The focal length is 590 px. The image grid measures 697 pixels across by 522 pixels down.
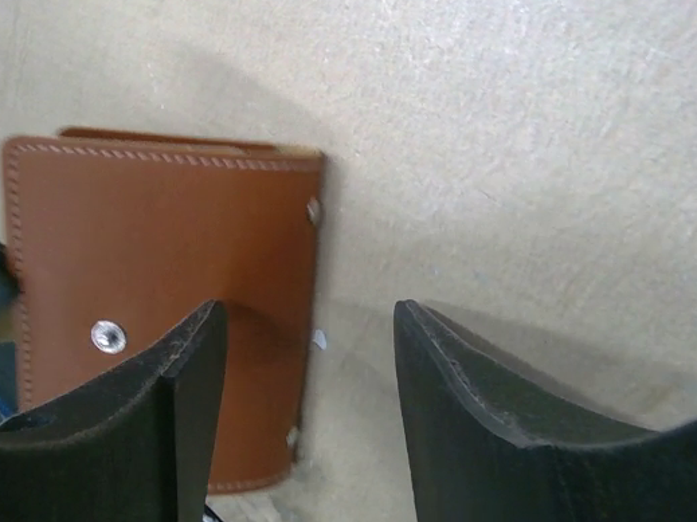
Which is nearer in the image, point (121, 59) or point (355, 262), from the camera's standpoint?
point (355, 262)

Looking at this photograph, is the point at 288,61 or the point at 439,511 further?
the point at 288,61

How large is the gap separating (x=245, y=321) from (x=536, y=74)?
0.094m

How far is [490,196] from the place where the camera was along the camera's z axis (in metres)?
0.135

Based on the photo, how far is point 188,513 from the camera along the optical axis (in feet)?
0.330

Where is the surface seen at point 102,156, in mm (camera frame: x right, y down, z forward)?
(-61, -26, 141)

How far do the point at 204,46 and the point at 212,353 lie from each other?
10.4 centimetres

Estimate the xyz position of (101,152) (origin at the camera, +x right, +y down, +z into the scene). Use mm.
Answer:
(-62, -27, 141)

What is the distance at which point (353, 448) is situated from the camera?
0.572ft

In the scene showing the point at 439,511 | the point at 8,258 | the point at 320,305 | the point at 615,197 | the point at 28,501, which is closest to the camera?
the point at 28,501

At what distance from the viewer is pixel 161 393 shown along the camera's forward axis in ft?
0.286

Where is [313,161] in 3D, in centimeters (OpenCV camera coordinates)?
(-0.9, -2.6, 15.2)

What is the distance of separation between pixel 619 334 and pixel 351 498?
0.097m

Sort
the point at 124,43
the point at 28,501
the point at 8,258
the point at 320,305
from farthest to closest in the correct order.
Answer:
the point at 124,43 → the point at 320,305 → the point at 8,258 → the point at 28,501

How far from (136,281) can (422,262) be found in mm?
74

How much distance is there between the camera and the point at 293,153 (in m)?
0.151

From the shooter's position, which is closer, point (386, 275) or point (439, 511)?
point (439, 511)

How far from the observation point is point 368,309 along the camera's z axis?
0.161 m

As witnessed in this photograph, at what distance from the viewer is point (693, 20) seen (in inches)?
4.21

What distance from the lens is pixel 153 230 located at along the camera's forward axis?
5.77 inches

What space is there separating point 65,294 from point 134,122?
81 millimetres

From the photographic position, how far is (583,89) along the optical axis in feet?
0.392
